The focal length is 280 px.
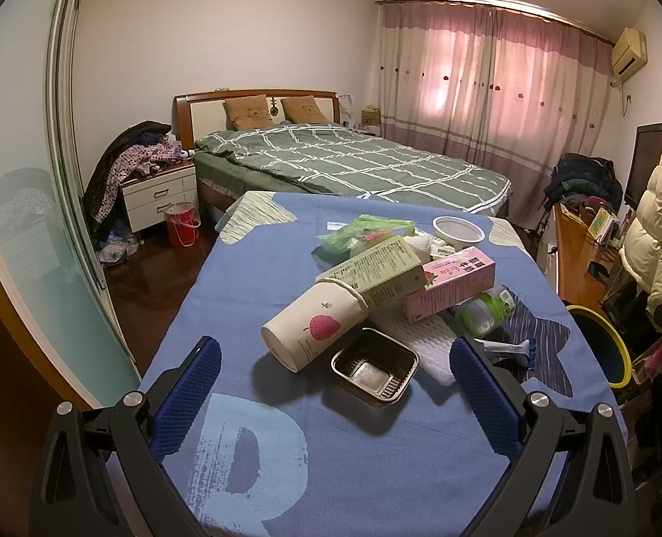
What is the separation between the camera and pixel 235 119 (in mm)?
2058

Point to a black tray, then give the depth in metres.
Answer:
(373,367), 0.280 metres

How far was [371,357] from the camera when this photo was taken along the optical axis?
28.9 centimetres

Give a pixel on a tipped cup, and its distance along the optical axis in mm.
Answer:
[313,328], 248 mm

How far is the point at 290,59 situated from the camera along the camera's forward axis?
2.312 metres

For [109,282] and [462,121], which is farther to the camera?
[462,121]

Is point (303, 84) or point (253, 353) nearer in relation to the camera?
point (253, 353)

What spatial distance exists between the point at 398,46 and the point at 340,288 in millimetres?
3883

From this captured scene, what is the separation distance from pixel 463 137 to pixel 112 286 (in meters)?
3.662

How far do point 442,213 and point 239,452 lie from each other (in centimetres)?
57.5

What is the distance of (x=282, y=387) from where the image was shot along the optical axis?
0.251 m

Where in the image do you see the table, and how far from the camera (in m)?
[252,419], 0.219 m

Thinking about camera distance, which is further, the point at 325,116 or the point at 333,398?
the point at 325,116

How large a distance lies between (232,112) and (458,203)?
1957 mm

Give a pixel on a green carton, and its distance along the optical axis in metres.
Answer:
[374,273], 0.304 metres

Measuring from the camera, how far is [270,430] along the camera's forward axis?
0.697ft

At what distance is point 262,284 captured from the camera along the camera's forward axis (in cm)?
37.6

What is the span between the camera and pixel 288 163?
156.5cm

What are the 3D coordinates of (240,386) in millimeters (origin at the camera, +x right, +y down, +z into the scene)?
(-88, 115, 246)

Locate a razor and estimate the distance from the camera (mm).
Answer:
[513,350], 264 mm

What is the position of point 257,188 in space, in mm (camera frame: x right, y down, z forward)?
(-403, -432, 1447)

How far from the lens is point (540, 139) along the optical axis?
2130 mm
